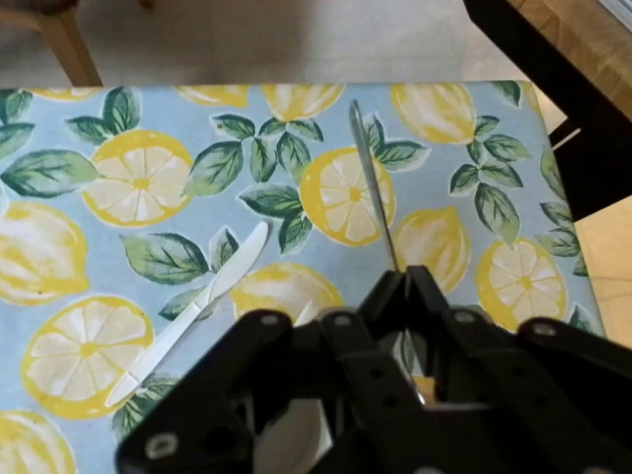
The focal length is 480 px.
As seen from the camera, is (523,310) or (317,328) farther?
(523,310)

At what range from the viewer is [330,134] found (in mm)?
384

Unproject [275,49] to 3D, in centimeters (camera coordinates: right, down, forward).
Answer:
(-11.0, -50.9, 131.6)

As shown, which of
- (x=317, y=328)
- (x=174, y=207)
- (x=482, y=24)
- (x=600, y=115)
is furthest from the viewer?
(x=482, y=24)

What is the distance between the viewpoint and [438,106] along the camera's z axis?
0.409m

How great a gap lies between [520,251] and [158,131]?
0.292 m

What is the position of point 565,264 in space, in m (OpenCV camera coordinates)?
(0.197, 0.022, 0.383)

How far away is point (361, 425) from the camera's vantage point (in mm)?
88

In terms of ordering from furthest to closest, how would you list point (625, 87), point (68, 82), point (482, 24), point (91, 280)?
point (68, 82), point (482, 24), point (625, 87), point (91, 280)

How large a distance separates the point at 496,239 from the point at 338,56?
1.091 metres

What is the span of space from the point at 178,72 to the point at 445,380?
4.198ft

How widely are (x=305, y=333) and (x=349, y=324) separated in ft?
0.039

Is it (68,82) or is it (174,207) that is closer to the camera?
(174,207)

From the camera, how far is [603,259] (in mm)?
1299

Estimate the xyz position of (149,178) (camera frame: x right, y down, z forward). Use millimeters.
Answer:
(-120, -42, 348)

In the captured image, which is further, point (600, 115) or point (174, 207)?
point (600, 115)

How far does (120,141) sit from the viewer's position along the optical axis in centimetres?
35.2

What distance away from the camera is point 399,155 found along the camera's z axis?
38.8 centimetres

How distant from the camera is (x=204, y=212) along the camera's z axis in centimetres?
34.7

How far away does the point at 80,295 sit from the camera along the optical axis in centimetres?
31.7

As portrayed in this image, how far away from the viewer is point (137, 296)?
1.056 feet

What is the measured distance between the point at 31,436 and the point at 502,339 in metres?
0.290

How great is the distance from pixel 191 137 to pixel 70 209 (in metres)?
0.099
